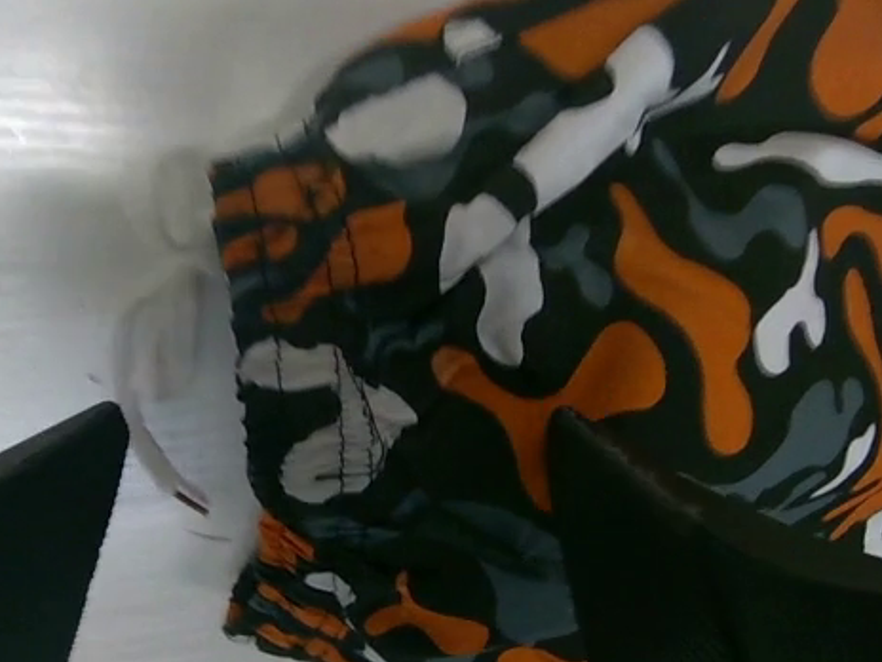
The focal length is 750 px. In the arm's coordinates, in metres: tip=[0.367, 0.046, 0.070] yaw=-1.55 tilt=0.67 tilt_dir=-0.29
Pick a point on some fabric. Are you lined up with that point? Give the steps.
Fabric: pixel (651, 194)
Going straight down, the gripper lands at: (325, 408)
Error right in the picture ≈ 0.070 m
Error up in the picture ≈ 0.044 m
Picture right, in the arm's axes = (cos(yaw), sin(yaw)) = (cos(-1.55), sin(-1.55)) = (0.021, -1.000)
Picture up, in the arm's axes = (-sin(yaw), cos(yaw)) = (1.000, 0.021)
Move = error right * picture right + error up * picture up = 0.070 * (0.021, -1.000) + 0.044 * (1.000, 0.021) = (0.045, -0.069) m
Goal = tip + move = (0.367, 0.046) + (0.045, -0.069) = (0.412, -0.023) m
Length of the move = sqrt(0.045^2 + (-0.069)^2) = 0.082 m
Lined up (within 0.02 m)? 0.082 >= 0.02, so no
